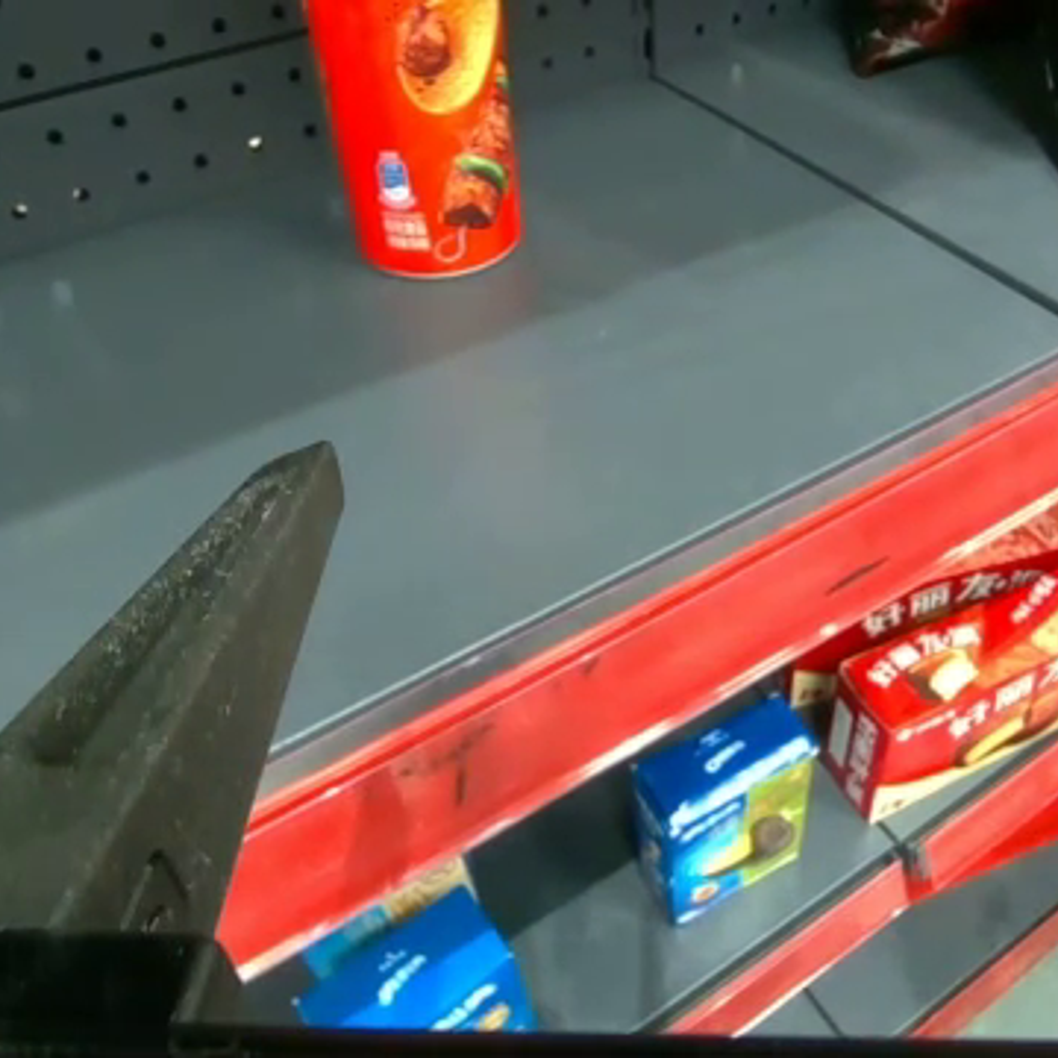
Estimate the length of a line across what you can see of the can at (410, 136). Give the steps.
Physical span ≈ 6.1 cm
Endpoints: (335, 143), (510, 127)
Span in the image = sqrt((510 - 335)^2 + (143 - 127)^2) = 176 px
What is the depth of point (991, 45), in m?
0.508
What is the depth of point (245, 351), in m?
0.339
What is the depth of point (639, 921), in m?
0.617
